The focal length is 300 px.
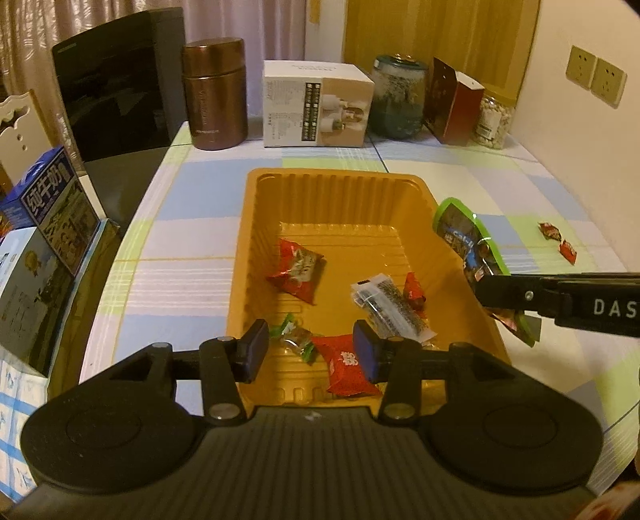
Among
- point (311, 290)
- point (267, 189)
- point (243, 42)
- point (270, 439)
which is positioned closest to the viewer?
point (270, 439)

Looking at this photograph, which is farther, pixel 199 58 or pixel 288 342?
pixel 199 58

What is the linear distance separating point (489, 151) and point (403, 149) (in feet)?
0.77

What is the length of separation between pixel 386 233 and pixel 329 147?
0.23 m

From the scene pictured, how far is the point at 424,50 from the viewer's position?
51.0cm

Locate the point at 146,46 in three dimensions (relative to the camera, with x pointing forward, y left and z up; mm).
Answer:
(472, 372, 465)

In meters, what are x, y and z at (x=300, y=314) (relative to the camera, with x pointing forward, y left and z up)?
(0.281, 0.011, -0.058)

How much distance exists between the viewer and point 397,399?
0.211ft

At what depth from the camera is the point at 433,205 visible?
0.31 metres

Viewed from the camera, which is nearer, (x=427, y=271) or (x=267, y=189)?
(x=427, y=271)

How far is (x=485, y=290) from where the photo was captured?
14.9 cm

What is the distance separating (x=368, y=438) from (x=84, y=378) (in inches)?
11.43

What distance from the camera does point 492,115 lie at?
1.709 feet

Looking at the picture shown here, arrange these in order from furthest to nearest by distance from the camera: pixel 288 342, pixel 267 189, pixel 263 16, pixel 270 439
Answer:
pixel 263 16 > pixel 267 189 > pixel 288 342 > pixel 270 439

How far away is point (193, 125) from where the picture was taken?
46.0cm

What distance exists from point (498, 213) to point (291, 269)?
0.35 meters

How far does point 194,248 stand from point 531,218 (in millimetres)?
522

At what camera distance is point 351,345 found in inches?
9.40

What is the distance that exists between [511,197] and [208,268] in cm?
50.8

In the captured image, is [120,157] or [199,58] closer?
[199,58]

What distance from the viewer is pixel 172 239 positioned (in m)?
0.34

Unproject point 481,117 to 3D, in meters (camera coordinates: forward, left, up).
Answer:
(0.542, -0.382, 0.307)

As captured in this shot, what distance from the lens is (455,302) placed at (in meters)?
0.25
